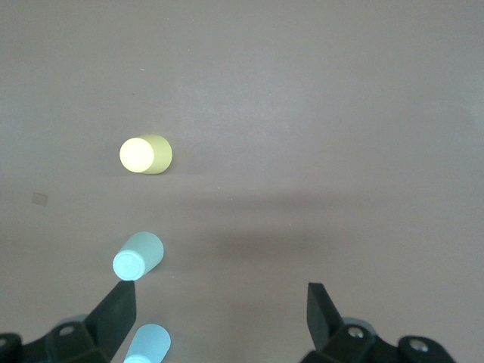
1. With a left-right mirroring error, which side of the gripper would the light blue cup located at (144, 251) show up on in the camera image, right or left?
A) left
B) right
B
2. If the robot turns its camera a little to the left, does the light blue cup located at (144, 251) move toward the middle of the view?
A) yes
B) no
A
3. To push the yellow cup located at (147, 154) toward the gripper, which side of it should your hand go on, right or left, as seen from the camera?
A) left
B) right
A
